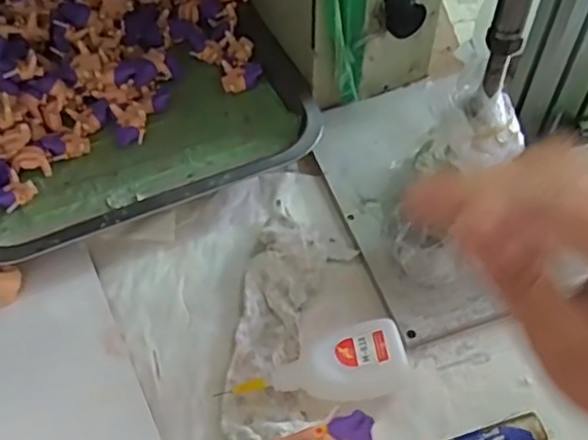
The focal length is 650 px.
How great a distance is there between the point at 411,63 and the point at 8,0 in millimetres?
307

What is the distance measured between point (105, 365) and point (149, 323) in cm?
3.8

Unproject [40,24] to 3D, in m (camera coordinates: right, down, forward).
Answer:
(-0.190, -0.145, 0.507)

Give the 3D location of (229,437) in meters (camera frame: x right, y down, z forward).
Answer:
(-0.037, 0.126, 0.367)

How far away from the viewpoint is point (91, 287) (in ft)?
1.416

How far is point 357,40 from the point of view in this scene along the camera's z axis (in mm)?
479

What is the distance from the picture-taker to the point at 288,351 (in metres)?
0.403

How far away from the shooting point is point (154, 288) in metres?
0.434

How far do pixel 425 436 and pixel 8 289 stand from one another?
0.913 ft

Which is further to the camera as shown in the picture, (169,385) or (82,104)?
(82,104)

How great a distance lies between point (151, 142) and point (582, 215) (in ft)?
1.125

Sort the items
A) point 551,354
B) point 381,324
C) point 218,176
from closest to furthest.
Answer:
point 551,354 → point 381,324 → point 218,176

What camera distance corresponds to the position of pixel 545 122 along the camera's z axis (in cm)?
47.8

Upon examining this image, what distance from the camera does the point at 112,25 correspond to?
1.757 feet

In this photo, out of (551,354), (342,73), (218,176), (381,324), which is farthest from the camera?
(342,73)

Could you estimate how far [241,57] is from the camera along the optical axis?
52.5 cm

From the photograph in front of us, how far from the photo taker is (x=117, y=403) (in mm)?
389

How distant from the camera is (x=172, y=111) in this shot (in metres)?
0.506

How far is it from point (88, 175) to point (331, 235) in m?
0.179

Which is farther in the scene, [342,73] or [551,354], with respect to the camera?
[342,73]

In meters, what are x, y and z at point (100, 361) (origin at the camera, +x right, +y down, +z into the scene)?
(-0.121, 0.089, 0.404)

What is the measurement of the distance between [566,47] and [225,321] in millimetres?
280
